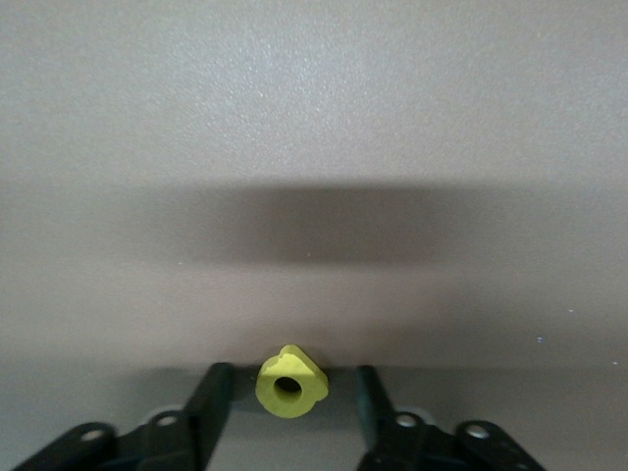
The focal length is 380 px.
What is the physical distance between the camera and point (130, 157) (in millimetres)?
133

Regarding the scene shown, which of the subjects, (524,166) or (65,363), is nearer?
(524,166)

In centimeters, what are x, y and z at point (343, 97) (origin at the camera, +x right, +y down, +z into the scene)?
(0.9, -4.8, 12.7)

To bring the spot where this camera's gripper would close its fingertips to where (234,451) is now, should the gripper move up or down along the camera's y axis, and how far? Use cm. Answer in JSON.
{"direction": "down", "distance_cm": 2.8}

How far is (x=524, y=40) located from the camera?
12.2 cm

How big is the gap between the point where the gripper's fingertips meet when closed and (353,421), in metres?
0.030

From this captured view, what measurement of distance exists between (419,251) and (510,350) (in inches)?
2.18

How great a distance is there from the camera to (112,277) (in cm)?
14.3

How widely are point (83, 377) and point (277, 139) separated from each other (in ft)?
0.404

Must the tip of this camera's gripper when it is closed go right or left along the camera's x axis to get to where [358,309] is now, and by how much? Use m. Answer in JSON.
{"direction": "right", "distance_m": 0.026}

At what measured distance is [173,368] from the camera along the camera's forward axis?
151 mm

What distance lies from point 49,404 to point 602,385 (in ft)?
0.737

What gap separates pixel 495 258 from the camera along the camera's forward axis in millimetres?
139

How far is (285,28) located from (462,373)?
142 mm

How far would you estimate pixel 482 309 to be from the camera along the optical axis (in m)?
0.143

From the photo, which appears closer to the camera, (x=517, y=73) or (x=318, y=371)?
(x=517, y=73)

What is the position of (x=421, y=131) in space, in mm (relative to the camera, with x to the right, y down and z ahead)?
(35, -37, 129)

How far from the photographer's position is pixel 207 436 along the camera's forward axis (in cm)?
13.2

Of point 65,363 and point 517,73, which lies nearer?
point 517,73

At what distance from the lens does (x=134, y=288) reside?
14.4 cm

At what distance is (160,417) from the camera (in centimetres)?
11.4

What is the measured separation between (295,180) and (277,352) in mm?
68

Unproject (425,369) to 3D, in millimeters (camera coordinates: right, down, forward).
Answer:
(43, 51, 150)

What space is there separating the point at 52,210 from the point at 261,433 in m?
0.119

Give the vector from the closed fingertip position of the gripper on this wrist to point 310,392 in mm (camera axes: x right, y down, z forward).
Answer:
(8, -3, -18)
